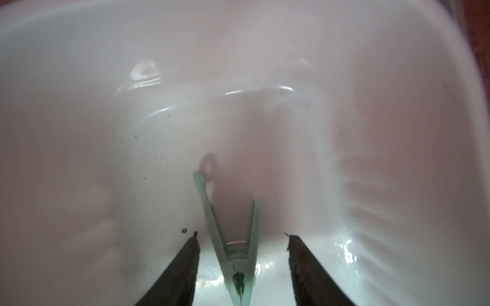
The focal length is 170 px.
**Question:** Looking at this frame, should the TCP go left to align with the pale green clothespin at (212,212)? Return a boolean.
**Answer:** true

**Question:** Along the viewing direction, how far away is the pale green clothespin at (212,212)? (in centimetres)
**Answer:** 10.6cm

